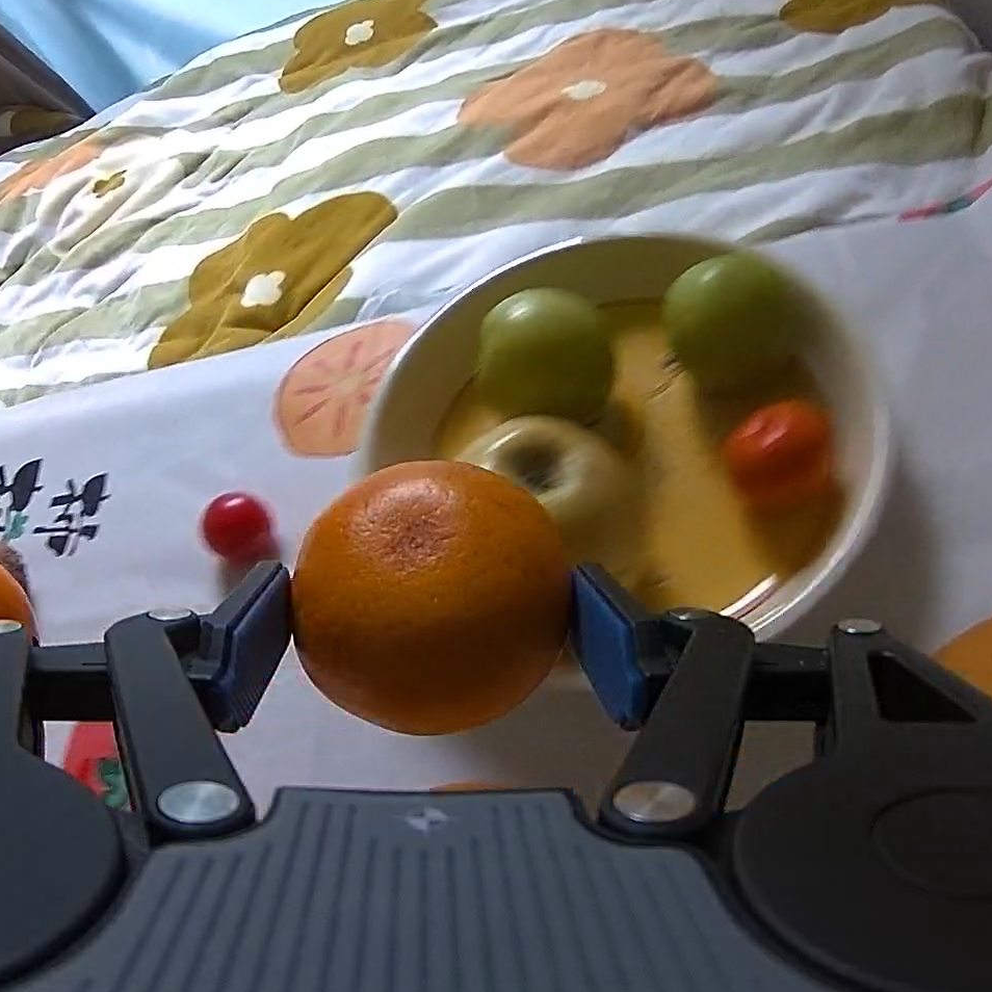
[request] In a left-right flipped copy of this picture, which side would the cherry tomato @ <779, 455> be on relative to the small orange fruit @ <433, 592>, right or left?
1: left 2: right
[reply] 1: left
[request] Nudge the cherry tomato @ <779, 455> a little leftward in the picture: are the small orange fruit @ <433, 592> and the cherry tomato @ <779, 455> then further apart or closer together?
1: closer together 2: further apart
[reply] 1: closer together
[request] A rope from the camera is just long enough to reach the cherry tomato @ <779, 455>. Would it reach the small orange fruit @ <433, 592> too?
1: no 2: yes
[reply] 2: yes
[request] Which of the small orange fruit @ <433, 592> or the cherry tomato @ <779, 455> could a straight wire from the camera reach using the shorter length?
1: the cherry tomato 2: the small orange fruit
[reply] 2: the small orange fruit
